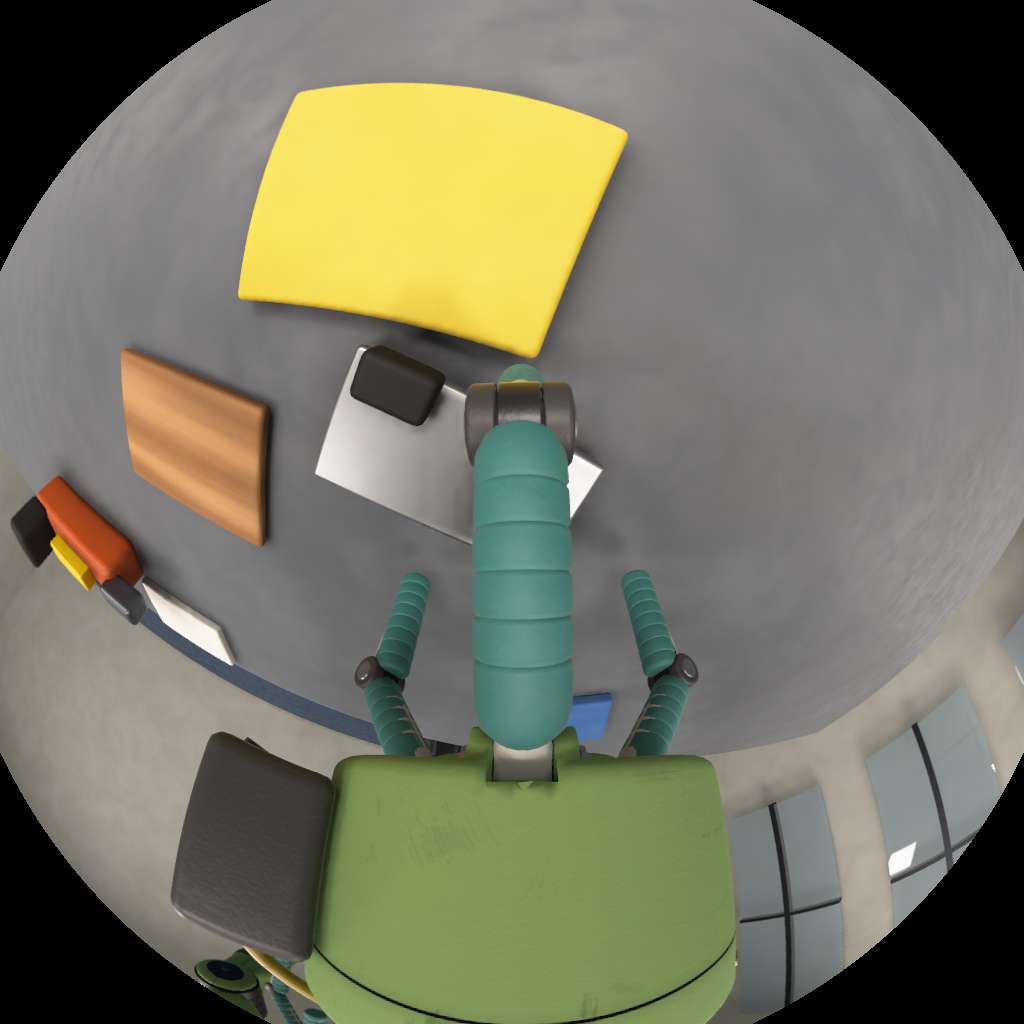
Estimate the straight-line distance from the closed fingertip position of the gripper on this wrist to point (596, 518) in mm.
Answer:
38

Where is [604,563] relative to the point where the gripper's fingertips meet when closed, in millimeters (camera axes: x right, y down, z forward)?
(42, 18, 34)

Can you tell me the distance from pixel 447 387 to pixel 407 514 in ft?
0.162

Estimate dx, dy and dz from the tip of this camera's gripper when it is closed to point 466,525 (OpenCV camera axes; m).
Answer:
(-0.022, -0.003, -0.004)

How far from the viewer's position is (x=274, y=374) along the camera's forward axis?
11.1 cm

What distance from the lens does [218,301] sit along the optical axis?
0.288 feet

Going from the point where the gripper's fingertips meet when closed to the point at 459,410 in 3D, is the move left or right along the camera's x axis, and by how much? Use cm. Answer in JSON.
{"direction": "left", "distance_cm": 2.3}

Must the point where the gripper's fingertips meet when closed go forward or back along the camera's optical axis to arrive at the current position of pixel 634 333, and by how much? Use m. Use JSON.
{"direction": "back", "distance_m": 0.029}

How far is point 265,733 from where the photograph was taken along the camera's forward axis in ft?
8.855

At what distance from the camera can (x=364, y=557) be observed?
0.555 ft

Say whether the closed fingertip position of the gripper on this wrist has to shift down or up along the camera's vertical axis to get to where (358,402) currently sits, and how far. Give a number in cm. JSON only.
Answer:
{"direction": "up", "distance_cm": 4.5}

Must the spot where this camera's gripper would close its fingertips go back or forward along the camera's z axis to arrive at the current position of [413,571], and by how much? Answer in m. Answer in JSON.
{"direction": "forward", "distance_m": 0.041}

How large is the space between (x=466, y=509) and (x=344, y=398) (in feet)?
0.198

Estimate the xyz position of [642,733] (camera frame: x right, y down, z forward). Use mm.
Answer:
(38, 65, 81)

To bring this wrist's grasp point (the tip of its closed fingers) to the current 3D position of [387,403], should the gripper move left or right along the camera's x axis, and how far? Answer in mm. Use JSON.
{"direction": "left", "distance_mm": 44}

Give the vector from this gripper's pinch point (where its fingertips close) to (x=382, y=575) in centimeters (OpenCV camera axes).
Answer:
(-7.6, 2.7, 4.4)

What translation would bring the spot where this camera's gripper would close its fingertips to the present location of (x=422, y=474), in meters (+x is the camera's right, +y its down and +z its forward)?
(-0.037, -0.021, -0.014)

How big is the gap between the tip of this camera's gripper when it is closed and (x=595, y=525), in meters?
0.039

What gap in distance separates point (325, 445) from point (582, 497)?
0.323 ft

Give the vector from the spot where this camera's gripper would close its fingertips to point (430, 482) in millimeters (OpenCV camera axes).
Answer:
(-34, -18, -12)
